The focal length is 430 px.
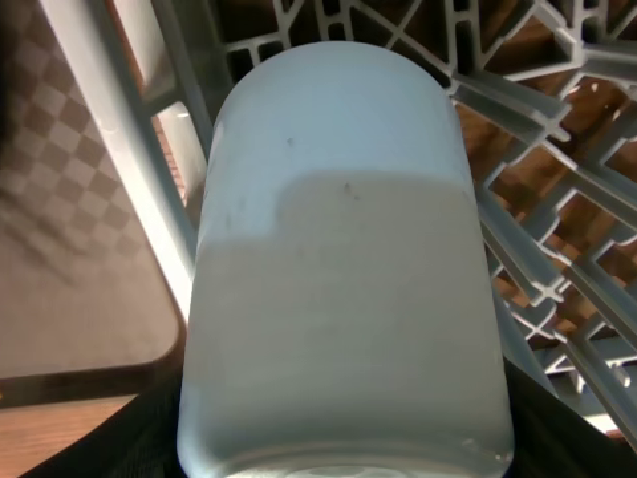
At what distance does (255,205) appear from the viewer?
0.08 meters

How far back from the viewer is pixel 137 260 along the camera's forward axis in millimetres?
235

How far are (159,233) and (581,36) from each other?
0.18 metres

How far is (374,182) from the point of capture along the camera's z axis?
0.08 m

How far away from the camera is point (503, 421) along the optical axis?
70mm

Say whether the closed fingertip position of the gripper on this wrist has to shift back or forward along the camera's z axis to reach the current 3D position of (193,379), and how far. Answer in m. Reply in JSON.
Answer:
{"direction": "back", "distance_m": 0.021}

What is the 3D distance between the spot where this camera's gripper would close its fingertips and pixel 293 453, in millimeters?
34

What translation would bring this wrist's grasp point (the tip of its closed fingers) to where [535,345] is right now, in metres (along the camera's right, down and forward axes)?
(0.127, 0.029, 0.157)

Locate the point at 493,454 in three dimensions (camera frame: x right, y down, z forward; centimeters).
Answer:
(2.7, 3.4, 6.6)

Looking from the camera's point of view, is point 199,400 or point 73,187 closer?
point 199,400

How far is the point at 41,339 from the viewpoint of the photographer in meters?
0.26

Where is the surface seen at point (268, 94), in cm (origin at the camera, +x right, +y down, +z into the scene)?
(-1.1, -3.1, 9.2)

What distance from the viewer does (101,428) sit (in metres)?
0.07

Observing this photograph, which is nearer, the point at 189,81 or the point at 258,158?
the point at 258,158

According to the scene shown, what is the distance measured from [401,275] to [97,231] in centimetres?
20.2

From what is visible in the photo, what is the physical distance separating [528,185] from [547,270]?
92 mm

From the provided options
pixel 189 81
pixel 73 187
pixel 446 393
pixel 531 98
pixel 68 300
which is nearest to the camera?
pixel 446 393

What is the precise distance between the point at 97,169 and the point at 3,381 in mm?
170

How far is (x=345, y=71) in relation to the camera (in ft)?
0.30

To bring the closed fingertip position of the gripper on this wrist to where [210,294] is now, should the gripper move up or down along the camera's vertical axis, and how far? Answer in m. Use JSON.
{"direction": "up", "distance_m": 0.024}

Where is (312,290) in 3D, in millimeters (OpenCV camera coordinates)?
(-1, 8, 70)

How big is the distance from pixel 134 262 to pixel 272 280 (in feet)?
0.62

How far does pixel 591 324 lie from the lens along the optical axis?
23.7cm

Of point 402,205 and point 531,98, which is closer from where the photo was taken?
point 402,205

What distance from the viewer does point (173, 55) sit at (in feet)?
0.43

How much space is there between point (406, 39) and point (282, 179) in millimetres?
115

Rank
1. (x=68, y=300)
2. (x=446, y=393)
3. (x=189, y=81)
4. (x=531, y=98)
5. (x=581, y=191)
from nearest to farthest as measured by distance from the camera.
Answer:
(x=446, y=393), (x=531, y=98), (x=189, y=81), (x=581, y=191), (x=68, y=300)
